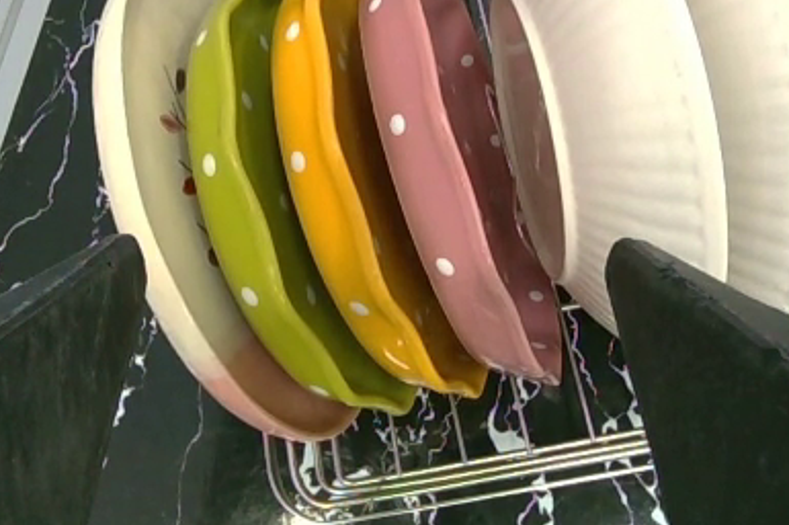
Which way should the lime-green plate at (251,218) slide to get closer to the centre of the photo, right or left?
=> right
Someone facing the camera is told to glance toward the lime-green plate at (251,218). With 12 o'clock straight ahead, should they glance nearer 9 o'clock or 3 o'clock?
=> 3 o'clock
